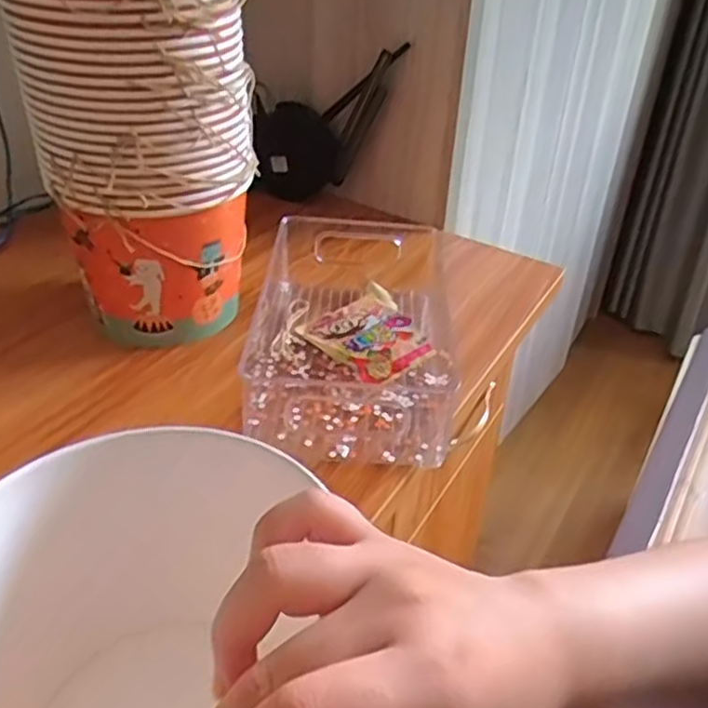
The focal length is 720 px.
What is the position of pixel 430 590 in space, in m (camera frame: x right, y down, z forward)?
(0.024, 0.075, 0.230)

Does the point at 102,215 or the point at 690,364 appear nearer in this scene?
the point at 102,215

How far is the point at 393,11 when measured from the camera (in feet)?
2.366

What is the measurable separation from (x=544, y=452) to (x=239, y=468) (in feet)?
4.988

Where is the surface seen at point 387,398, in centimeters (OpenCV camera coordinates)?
(2.7, 3.6, 57.8)

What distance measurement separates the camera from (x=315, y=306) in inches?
27.07

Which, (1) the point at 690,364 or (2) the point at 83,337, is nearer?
(2) the point at 83,337

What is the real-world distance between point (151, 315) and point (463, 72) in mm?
405

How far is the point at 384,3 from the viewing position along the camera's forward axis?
2.376 feet

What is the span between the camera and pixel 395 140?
79.9cm

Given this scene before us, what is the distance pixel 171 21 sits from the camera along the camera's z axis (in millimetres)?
468

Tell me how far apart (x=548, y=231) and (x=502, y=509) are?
776mm

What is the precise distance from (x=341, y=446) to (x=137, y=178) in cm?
24.2

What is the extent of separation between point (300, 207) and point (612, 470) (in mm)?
1241

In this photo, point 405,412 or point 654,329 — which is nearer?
point 405,412

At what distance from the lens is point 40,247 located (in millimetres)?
705

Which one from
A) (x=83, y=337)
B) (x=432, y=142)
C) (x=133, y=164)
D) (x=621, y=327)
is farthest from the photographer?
(x=621, y=327)

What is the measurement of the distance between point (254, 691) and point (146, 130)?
0.405 metres

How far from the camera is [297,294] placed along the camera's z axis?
0.693 metres

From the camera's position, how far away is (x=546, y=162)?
1106 mm

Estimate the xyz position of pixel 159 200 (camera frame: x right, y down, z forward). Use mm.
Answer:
(-142, -113, 532)

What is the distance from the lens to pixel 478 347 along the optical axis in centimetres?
66.3

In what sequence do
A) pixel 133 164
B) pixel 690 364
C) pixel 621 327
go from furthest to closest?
pixel 621 327 > pixel 690 364 > pixel 133 164
